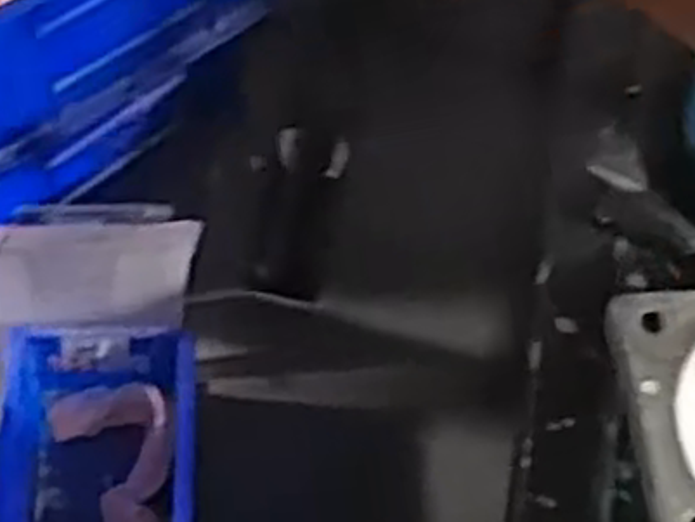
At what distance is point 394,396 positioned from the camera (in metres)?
0.775

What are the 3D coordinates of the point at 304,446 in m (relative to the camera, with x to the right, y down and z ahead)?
(-0.027, 0.110, 0.768)

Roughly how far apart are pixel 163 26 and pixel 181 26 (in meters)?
0.014

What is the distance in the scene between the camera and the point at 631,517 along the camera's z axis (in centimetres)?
56.7

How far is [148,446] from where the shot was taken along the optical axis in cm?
72.4

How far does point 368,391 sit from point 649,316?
9.91 inches

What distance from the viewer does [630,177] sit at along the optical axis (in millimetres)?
602

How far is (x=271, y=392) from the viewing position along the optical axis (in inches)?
30.32

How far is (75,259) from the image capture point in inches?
25.89

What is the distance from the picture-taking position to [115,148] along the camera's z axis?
29.05 inches

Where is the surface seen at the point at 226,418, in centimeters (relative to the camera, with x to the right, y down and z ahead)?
(-7.3, 9.4, 76.3)

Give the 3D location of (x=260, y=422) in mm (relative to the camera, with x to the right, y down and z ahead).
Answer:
(-52, 96, 766)

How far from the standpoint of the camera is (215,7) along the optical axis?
701 millimetres

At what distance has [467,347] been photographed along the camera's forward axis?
0.785m
